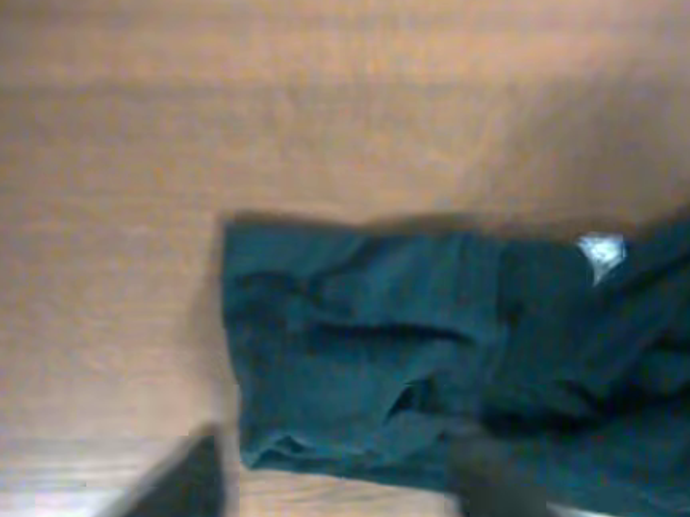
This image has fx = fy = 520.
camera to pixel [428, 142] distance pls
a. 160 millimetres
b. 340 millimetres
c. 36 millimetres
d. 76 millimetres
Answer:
b.
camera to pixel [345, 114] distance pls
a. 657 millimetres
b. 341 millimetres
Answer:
b.
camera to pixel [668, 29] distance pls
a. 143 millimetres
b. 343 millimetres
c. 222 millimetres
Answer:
b.
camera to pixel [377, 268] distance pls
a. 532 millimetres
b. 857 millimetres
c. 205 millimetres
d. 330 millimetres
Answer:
d.
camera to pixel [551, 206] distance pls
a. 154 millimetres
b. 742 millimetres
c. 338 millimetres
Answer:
c.
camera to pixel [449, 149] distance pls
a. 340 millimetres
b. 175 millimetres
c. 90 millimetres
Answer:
a.
